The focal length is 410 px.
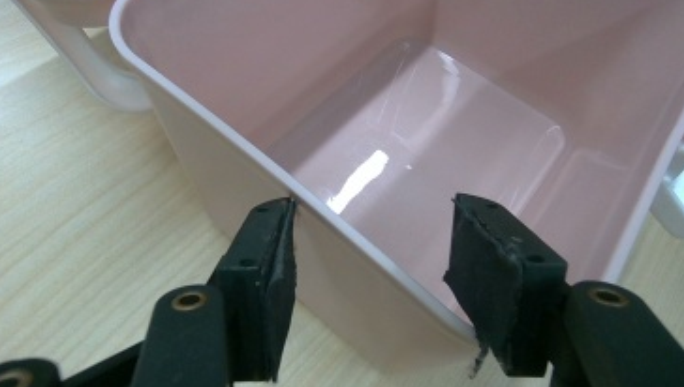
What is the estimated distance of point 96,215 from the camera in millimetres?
225

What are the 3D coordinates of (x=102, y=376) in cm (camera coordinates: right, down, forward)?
(-3.6, 2.7, 6.0)

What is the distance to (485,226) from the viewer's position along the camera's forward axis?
3.27 inches

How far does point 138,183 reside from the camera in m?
0.236

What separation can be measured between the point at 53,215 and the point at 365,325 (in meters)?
0.185

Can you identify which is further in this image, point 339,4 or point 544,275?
point 339,4

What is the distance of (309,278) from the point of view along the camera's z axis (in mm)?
166

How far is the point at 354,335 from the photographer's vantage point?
7.09 inches

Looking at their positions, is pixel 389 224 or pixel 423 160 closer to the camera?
pixel 389 224

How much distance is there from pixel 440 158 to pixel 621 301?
0.200 metres

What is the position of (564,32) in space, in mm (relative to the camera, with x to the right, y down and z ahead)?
(134, -97, 246)

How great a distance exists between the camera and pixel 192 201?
23.4 centimetres

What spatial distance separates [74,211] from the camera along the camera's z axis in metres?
0.225

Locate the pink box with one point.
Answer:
[226,115]

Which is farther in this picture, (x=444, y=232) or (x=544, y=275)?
(x=444, y=232)

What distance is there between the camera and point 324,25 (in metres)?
0.235

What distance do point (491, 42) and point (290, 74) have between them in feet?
0.471

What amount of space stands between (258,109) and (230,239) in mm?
74
